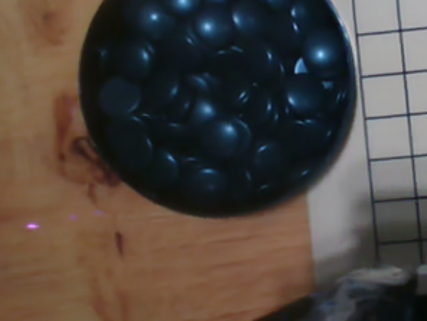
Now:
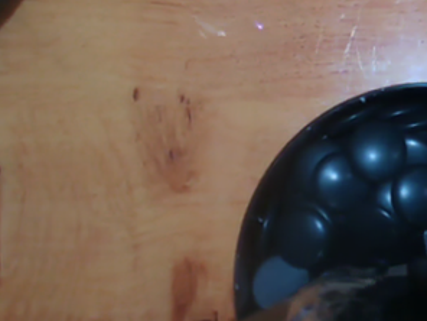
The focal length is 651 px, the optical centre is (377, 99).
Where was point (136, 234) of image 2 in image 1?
[24, 78]
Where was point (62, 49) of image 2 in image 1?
out of view
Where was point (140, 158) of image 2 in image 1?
[22, 20]
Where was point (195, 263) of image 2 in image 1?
[70, 96]
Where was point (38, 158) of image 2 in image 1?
out of view
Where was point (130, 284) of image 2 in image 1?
[23, 114]
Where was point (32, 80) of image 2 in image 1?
out of view
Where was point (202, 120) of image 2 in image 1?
out of view
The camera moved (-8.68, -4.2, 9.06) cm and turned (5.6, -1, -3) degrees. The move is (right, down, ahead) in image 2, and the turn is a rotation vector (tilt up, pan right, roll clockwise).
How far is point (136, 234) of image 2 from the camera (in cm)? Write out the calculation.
Match in image 1: (24, 78)
Lens distortion: small
With the camera's turn undone = (24, 78) rotated by (-5.6, 1, 3) degrees = (38, 124)
Shift in y = 124 - 234 = -110 px
Pixels from centre = 124 - 99 = 25 px
Depth = (focal length * move down - pixels from centre * move ahead) / shift = (651 * (-4.2) - 25 * 9.06) / (-110) = (-2734.2 - 226.5) / (-110) = -2960.7 / (-110) = 26.9 cm
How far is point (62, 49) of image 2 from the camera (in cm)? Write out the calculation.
Match in image 1: out of view, so can't triangulate
Depth ~ 27.6 cm
